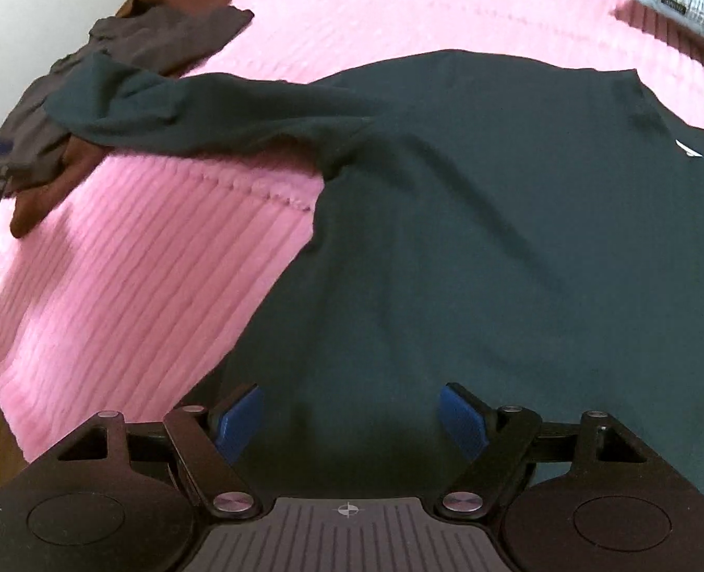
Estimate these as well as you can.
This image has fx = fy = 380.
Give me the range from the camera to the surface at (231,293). Approx. 9.6 in
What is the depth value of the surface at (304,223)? Approx. 10.0 in
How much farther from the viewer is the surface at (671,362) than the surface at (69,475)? Approx. 4.8 in
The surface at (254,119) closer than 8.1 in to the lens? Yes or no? No
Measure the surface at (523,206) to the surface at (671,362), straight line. Approx. 5.4 in
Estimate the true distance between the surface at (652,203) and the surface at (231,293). Approx. 11.7 in
